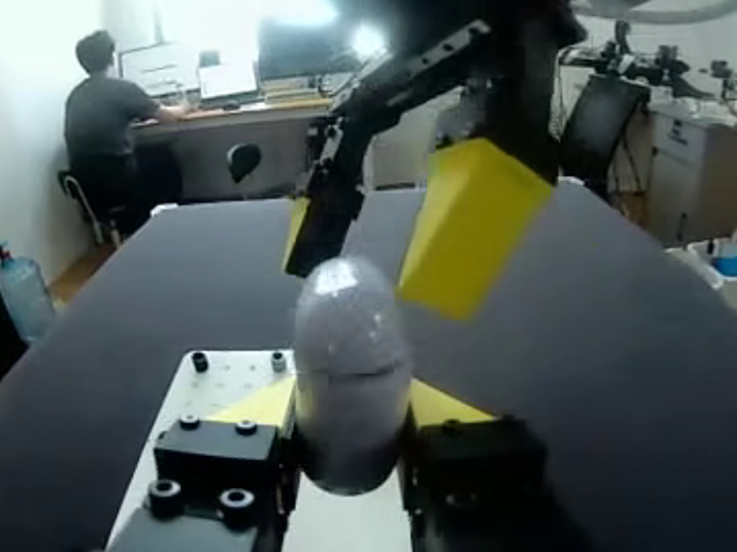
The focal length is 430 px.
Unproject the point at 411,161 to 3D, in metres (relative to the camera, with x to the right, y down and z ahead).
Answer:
(0.259, -0.677, 2.492)

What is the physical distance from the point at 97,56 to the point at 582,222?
2.025 m

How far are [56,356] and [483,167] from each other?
1.300ft

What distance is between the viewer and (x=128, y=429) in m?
0.251

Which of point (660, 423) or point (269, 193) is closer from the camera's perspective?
point (660, 423)

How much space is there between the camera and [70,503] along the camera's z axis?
0.191 metres

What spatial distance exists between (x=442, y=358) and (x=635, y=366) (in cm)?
14.9

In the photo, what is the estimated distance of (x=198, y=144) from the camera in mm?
2073

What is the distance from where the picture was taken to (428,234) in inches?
3.75

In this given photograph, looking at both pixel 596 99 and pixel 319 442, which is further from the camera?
pixel 596 99

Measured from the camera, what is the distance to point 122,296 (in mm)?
408

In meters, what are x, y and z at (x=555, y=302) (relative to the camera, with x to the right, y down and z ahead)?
(0.165, 0.027, 0.358)

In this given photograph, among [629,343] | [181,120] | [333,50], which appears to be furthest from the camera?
[333,50]

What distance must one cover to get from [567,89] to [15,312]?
2.897 m

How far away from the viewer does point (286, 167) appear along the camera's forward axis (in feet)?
7.080

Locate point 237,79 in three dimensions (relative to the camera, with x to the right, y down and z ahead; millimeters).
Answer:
(-716, -1060, 2097)

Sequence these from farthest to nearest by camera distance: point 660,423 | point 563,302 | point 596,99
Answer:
point 596,99 → point 563,302 → point 660,423

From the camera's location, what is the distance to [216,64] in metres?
2.196

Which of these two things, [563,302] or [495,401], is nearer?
[495,401]

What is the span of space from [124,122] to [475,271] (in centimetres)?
201.1

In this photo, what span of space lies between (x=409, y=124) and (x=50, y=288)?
7.142ft

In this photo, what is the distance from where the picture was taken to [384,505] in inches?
8.04

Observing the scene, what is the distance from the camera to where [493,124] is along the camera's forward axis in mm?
86
